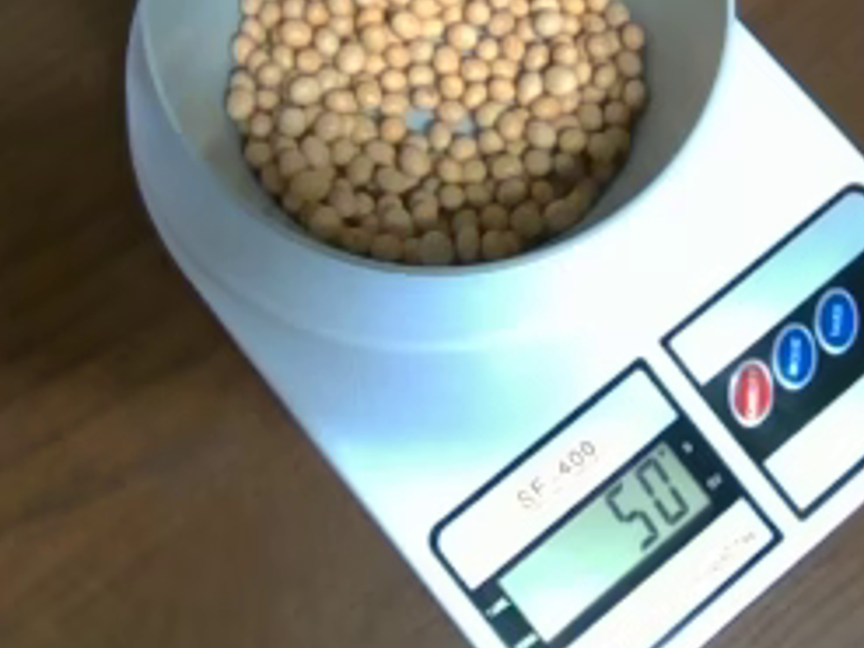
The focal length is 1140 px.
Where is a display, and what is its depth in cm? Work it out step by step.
Location: (645, 509)
Edges: (521, 608), (686, 473)
Apparent size = sqrt((686 - 521)^2 + (608 - 473)^2) = 213 px
Physical size ≈ 5.1 cm
Depth = focal length * physical size / apparent size = 1140 * 5.1 / 213 = 27.3 cm
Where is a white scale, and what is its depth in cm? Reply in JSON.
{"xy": [613, 415], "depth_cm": 27.3}
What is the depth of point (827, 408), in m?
0.280
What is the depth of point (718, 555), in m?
0.271
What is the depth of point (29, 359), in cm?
29.1
